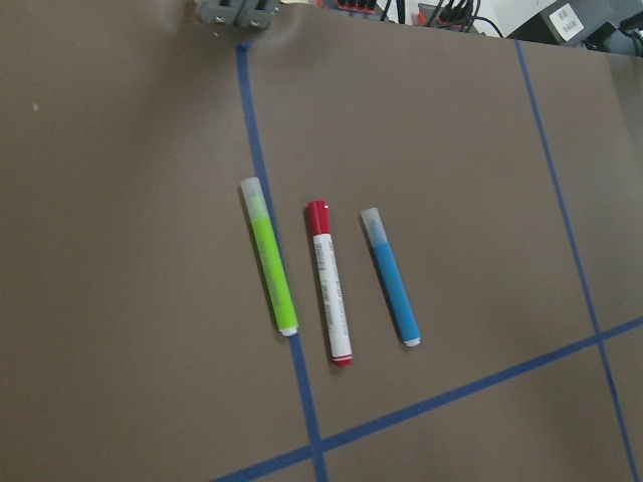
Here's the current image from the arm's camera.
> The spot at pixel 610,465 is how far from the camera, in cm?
52.7 centimeters
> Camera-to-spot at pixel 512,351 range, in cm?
49.3 centimeters
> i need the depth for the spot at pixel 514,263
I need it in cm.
52.5 centimeters
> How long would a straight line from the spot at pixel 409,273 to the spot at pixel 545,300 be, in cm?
19.4 centimeters
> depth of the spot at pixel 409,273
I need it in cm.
45.2 centimeters
